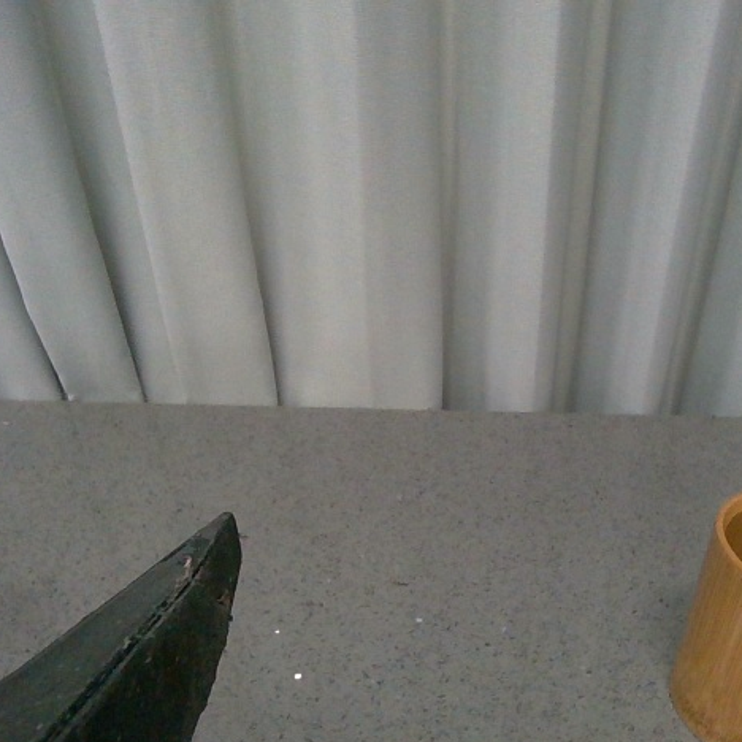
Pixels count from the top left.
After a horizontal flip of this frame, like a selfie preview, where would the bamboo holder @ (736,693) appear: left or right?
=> Left.
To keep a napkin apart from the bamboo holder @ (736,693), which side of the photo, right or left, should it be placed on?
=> Left.
